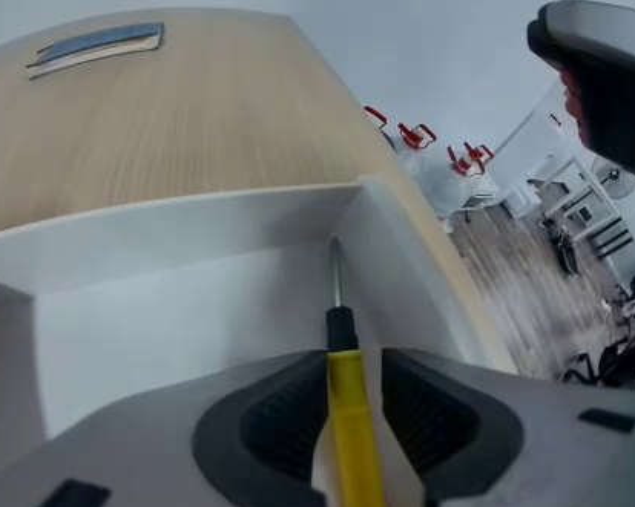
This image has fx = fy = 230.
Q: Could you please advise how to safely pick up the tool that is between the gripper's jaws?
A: Grip it firmly by the yellow handle and keep the metal tip pointed away from people.
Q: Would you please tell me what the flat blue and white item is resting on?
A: The light wooden tabletop
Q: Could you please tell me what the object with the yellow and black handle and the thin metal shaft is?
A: A screwdriver
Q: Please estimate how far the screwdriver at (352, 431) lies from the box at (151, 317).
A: 11.7 centimeters
